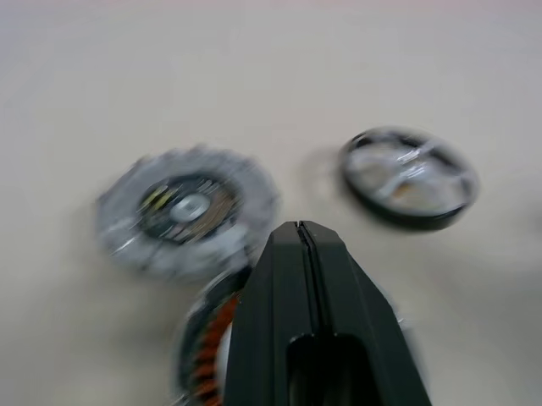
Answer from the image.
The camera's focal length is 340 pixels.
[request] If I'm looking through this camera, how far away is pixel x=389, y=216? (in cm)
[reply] 19.6 centimetres
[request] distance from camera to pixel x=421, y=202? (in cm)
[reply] 19.8 centimetres
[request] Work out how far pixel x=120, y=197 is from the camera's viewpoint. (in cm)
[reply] 17.5 centimetres
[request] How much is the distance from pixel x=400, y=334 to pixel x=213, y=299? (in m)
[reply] 0.097 metres
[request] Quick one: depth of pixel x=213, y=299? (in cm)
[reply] 14.4 centimetres
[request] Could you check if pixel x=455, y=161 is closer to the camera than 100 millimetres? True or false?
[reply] false
